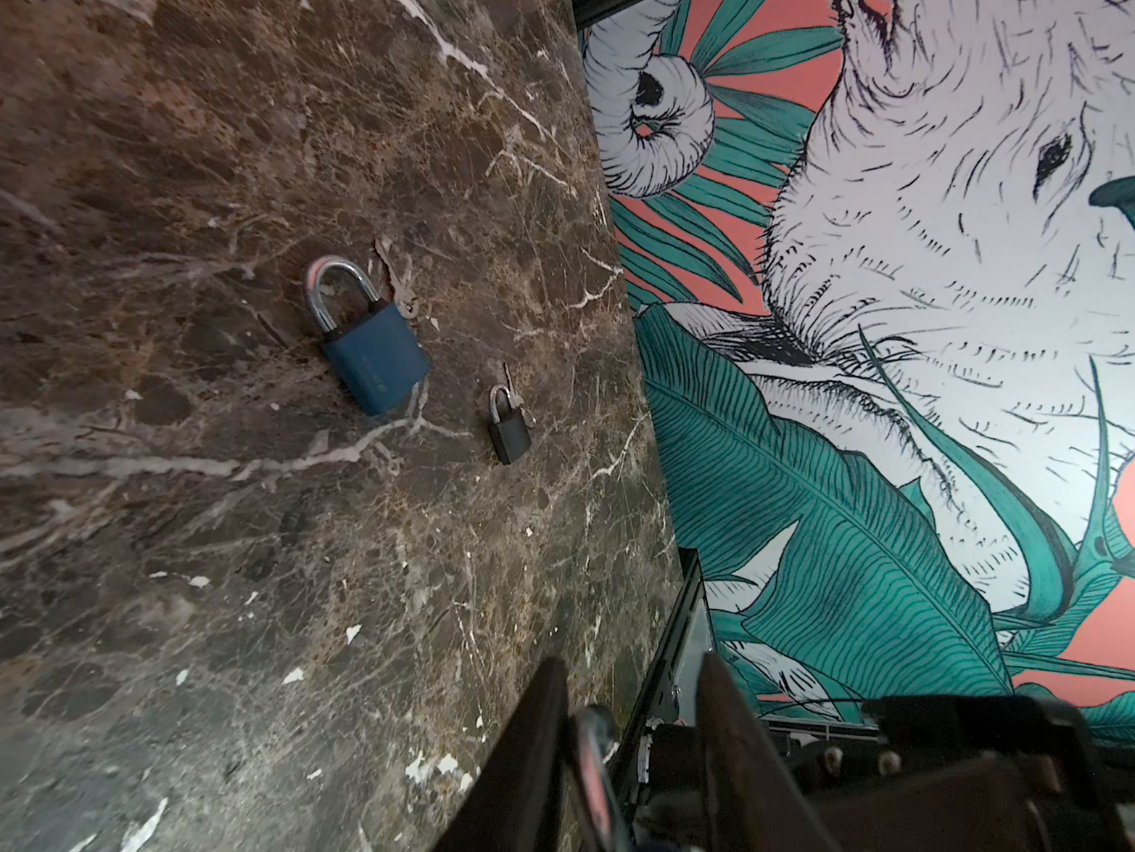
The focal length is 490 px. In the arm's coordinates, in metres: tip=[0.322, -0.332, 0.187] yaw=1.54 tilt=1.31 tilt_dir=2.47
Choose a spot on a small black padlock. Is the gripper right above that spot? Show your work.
Small black padlock: at (508, 429)
Where the gripper would land: (124, 668)
Error right in the picture ≈ 0.162 m
Error up in the picture ≈ 0.131 m
Picture right, in the arm's axes = (cos(yaw), sin(yaw)) = (cos(1.54), sin(1.54)) = (0.031, 1.000)
Picture up, in the arm's axes = (-sin(yaw), cos(yaw)) = (-1.000, 0.031)
Move = error right × picture right + error up × picture up = 0.162 × (0.031, 1.000) + 0.131 × (-1.000, 0.031) = (-0.126, 0.166) m
Goal = tip + move = (0.322, -0.332) + (-0.126, 0.166) = (0.196, -0.166) m
Distance to move = √((-0.126)² + 0.166²) = 0.208 m
Lined up (within 0.02 m)? 0.208 ≥ 0.02, so no
